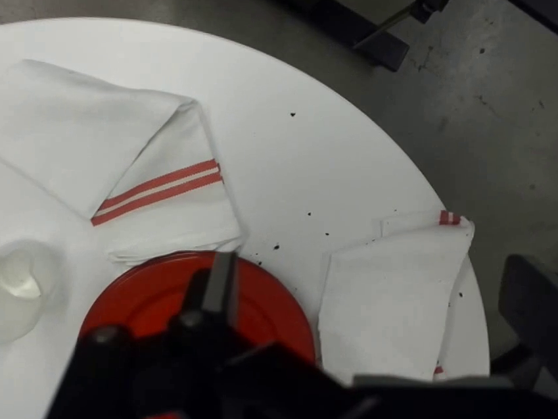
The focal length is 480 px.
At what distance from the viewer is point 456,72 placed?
1.297m

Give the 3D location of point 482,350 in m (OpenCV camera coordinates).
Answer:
(0.252, 0.175, 0.596)

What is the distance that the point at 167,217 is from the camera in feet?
1.652

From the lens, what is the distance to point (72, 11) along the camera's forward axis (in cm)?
109.6

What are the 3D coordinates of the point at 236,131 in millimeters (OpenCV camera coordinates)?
(-45, -82, 509)

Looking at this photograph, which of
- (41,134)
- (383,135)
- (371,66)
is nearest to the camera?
(41,134)

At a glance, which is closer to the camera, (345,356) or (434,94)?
(345,356)

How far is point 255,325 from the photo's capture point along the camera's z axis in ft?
1.736

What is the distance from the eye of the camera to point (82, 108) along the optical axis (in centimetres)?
47.7

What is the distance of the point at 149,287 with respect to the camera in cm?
49.8

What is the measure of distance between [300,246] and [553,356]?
407 millimetres

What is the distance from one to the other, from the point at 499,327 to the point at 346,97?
84.4cm

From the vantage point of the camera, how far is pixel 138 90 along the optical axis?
486mm

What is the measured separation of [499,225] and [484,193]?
11.1cm

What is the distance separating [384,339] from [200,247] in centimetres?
23.3

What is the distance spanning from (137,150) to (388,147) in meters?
0.269

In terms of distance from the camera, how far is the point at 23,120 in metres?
0.473

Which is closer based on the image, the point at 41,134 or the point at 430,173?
the point at 41,134

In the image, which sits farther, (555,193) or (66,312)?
(555,193)

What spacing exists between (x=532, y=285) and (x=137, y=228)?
0.421m

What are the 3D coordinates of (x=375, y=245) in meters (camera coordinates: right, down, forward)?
(0.108, 0.040, 0.537)

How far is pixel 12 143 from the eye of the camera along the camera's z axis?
475 mm

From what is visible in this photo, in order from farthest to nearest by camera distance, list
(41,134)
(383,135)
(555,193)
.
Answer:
(555,193) > (383,135) > (41,134)
